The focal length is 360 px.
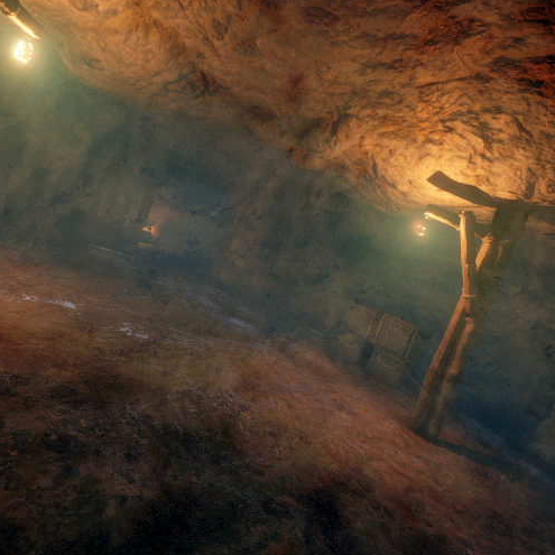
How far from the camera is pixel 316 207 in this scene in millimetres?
14139

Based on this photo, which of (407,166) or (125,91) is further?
(125,91)

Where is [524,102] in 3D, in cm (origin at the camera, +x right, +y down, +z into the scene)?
(317, -227, 468)

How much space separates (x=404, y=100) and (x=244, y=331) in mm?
6507

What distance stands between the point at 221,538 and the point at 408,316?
43.4 feet

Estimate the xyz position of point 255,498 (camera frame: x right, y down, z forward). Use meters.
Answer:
(-0.23, 2.14, 3.61)

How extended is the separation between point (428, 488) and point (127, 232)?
672 inches

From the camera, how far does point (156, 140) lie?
535 inches

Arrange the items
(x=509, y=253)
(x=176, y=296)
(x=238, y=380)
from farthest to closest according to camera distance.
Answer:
(x=176, y=296)
(x=509, y=253)
(x=238, y=380)

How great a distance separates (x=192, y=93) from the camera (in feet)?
25.4

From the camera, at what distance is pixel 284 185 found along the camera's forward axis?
14282 millimetres

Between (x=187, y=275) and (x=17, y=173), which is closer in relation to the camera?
(x=17, y=173)

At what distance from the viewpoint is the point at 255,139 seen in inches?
379

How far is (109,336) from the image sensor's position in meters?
5.68

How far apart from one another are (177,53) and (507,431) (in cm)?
1216

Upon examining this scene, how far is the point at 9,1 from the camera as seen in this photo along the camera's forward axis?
4242 millimetres

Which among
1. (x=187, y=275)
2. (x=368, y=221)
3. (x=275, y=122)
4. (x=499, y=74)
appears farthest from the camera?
(x=187, y=275)

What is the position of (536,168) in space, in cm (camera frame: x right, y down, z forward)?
(384, -164, 547)

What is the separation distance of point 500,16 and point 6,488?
20.3 ft

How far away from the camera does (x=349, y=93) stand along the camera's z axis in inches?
231

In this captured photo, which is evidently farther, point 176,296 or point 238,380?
point 176,296

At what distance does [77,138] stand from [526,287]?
1514cm

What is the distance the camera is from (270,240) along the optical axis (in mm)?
15546
